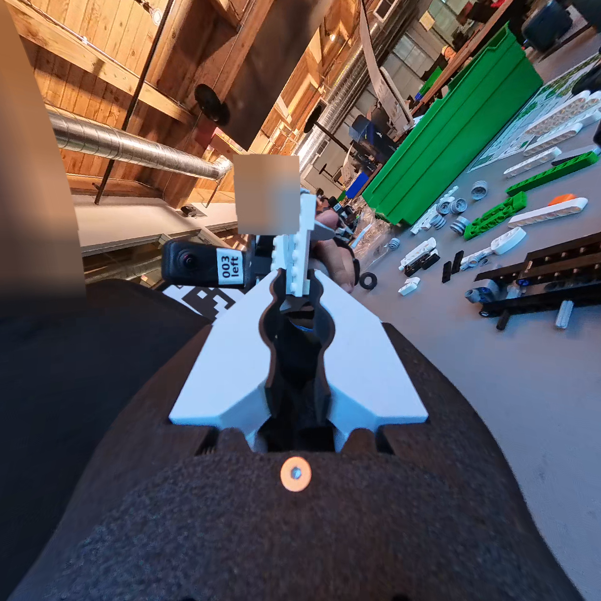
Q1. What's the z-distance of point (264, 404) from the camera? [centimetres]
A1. Around 7.1 cm

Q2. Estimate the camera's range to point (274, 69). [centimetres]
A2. Around 355.6 cm

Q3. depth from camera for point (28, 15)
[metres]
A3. Around 1.636 m

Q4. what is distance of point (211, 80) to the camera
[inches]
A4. Around 136.0 in

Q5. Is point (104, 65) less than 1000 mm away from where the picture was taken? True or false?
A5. False

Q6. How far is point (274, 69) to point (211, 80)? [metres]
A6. Around 0.892 m

